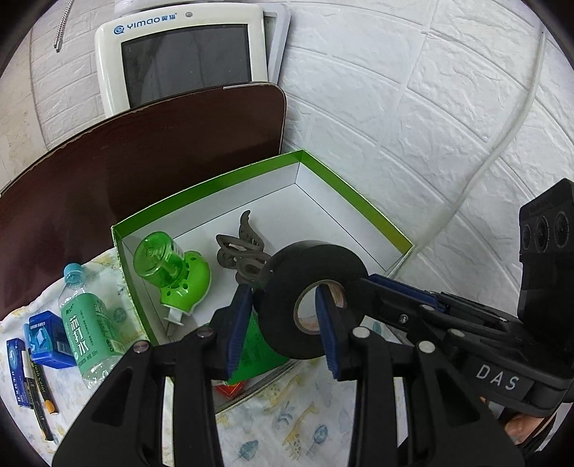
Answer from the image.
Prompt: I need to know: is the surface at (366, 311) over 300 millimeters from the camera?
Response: no

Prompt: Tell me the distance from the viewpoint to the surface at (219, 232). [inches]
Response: It's about 10.9 inches away.

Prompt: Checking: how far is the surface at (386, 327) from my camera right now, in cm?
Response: Close to 23.2 centimeters.

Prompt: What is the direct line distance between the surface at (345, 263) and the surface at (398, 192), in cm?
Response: Somewhere around 15.4 centimeters.

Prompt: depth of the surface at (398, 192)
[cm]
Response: Close to 22.5 centimeters.

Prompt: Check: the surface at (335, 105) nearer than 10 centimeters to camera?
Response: no

